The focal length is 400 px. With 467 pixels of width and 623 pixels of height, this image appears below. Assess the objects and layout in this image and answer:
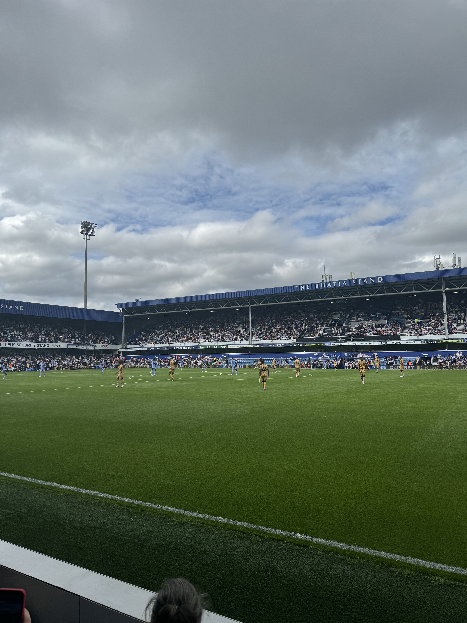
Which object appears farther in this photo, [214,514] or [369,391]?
[369,391]

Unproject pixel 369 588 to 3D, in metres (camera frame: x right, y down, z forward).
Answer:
(1.19, 2.43, 3.48)

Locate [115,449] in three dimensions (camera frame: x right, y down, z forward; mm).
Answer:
(-2501, 2939, 8430)

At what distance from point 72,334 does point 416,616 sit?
79.6m

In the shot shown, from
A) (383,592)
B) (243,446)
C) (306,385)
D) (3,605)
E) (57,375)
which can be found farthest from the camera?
(57,375)

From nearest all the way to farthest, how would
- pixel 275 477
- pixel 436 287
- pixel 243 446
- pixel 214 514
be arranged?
pixel 214 514
pixel 275 477
pixel 243 446
pixel 436 287

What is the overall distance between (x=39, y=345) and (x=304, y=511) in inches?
2740

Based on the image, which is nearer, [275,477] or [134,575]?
[134,575]

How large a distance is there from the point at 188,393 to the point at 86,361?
181ft

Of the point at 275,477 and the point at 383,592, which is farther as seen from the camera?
the point at 275,477

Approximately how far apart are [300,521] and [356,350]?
180 ft

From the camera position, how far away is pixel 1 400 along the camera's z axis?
18125 millimetres

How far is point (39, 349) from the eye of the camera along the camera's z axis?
69.9 m

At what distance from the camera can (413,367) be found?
47.8m

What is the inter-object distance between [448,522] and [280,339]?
191ft

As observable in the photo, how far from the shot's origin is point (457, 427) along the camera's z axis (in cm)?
1017

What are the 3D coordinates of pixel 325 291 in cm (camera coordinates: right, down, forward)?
(1397, -306, 6000)

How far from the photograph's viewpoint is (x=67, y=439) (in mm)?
9438

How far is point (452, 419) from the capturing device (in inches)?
446

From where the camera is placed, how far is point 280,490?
19.2 ft

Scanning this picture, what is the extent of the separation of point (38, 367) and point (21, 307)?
10614 millimetres

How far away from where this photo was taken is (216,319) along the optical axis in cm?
7706

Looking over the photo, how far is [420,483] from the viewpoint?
6059 millimetres
